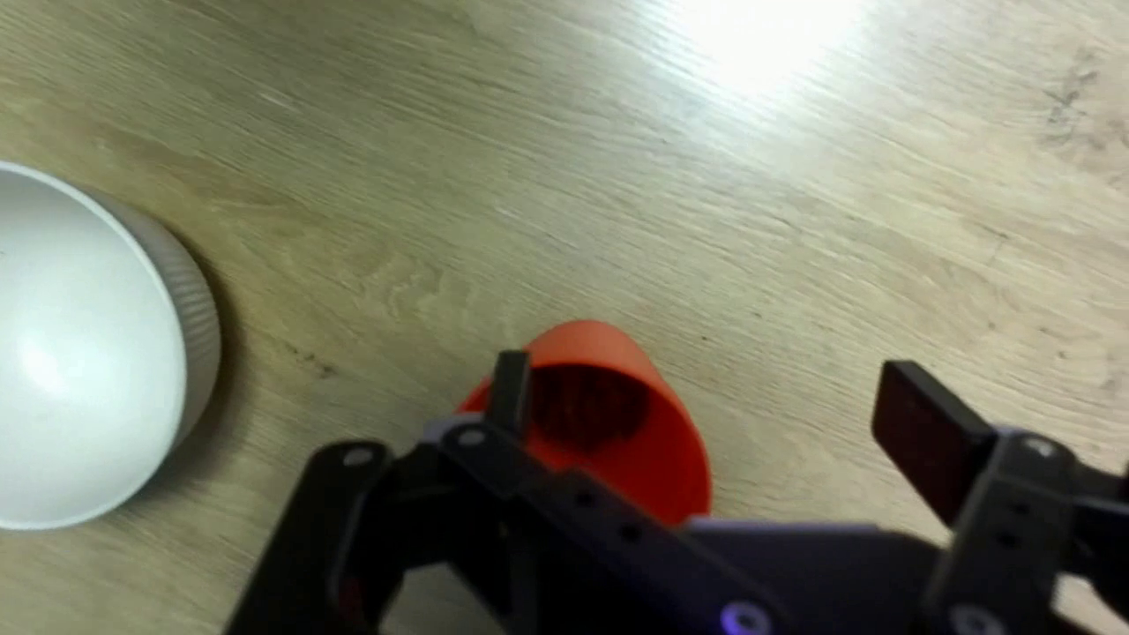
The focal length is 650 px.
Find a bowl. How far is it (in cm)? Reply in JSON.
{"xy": [89, 354], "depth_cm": 31.1}
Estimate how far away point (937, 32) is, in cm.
26.3
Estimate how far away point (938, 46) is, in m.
0.26
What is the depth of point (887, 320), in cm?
28.8
